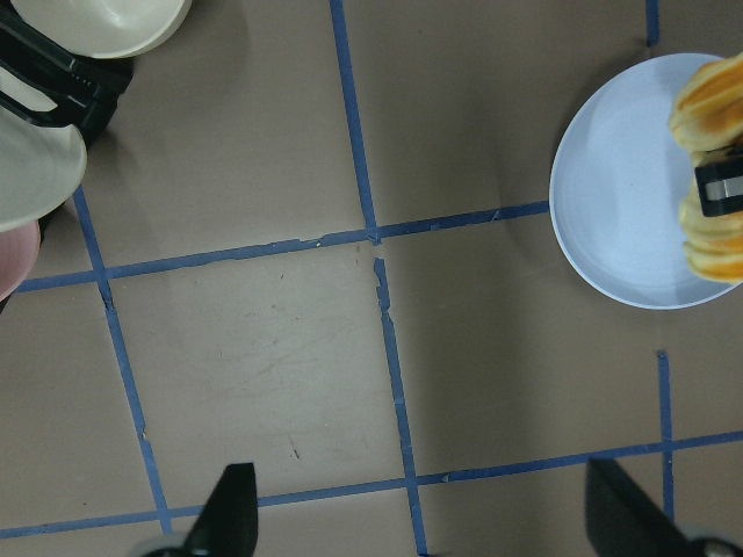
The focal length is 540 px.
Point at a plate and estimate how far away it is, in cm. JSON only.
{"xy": [620, 180], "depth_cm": 44.8}
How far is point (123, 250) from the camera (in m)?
0.467
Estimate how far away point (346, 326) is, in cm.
48.1
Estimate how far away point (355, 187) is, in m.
0.454
